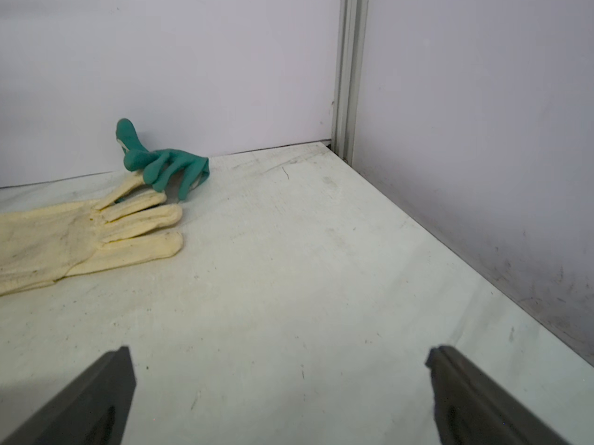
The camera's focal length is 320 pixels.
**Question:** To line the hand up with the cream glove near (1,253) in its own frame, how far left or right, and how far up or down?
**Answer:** Go 28 centimeters left and 11 centimeters down.

